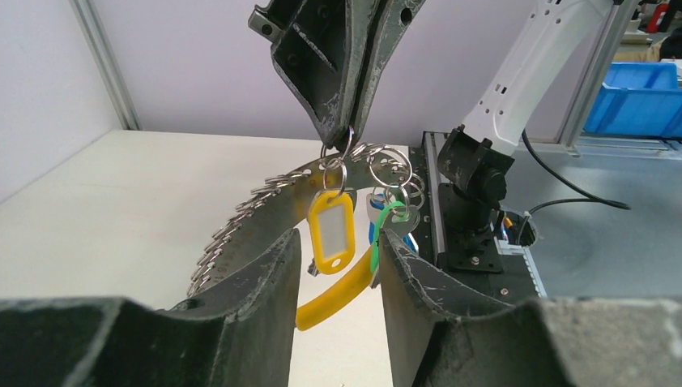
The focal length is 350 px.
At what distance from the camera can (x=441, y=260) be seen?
18.82 inches

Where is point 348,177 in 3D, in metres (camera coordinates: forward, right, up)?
(0.164, 0.004, 0.008)

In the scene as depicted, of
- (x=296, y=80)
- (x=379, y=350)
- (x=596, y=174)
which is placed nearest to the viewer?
(x=296, y=80)

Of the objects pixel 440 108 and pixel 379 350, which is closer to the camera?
pixel 379 350

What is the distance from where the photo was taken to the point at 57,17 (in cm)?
68.2

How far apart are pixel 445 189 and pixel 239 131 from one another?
0.523 m

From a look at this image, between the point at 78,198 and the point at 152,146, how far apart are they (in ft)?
0.637

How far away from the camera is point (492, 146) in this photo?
0.424m

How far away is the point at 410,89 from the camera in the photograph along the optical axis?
0.745 m

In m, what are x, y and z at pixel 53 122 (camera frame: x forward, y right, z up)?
(0.690, -0.568, 0.139)

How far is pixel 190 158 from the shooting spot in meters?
0.719

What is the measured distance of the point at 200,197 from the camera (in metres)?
0.612

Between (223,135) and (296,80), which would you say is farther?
(223,135)

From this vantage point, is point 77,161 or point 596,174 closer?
point 596,174

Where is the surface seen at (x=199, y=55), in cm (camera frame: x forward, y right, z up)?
(76.5, -30.9, 30.1)

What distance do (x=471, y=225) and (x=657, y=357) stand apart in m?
0.499

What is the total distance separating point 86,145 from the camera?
2.530 ft

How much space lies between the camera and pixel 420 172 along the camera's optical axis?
26.81 inches

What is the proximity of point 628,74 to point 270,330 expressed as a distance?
105.0 centimetres

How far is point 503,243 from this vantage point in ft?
1.651

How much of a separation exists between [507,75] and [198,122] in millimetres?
706

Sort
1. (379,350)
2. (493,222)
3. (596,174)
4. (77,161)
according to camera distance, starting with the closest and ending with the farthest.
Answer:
1. (379,350)
2. (493,222)
3. (596,174)
4. (77,161)

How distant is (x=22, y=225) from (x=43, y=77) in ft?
0.968
